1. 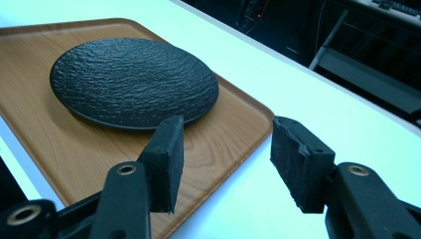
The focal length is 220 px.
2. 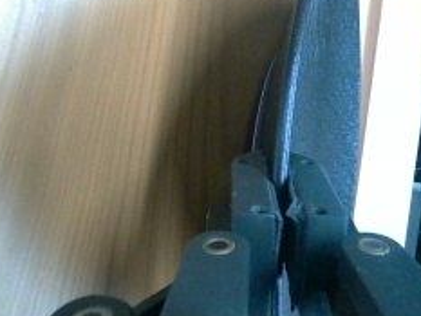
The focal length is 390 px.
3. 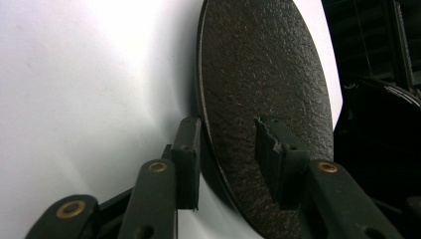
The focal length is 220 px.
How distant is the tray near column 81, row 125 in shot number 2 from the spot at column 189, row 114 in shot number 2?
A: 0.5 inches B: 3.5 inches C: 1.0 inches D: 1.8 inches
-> D
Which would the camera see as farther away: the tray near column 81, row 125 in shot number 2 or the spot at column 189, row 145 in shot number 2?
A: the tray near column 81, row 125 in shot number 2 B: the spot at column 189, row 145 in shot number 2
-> B
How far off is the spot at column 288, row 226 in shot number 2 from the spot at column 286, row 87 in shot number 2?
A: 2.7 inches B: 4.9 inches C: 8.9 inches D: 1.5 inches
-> D
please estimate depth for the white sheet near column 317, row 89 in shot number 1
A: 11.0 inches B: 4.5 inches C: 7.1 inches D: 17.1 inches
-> D
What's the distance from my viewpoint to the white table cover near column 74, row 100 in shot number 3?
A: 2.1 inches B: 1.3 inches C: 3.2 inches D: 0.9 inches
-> C
